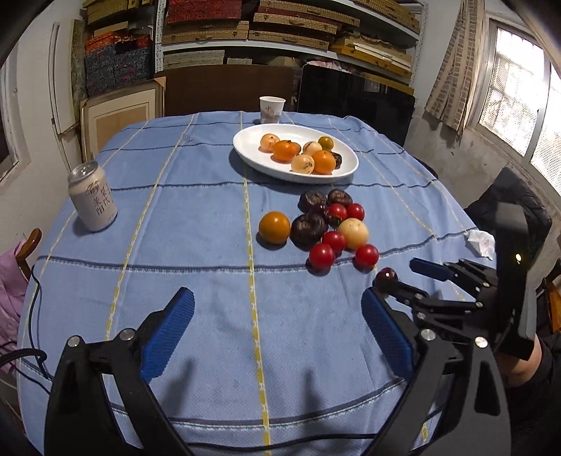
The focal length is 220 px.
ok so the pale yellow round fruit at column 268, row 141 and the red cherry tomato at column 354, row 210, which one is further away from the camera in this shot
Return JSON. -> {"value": "pale yellow round fruit"}
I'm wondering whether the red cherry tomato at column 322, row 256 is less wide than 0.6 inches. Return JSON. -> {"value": false}
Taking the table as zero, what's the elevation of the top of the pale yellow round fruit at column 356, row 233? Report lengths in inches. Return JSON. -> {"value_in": 1.2}
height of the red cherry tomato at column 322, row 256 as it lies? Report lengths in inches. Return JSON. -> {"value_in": 0.9}
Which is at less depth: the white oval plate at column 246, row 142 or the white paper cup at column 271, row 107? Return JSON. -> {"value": "white oval plate"}
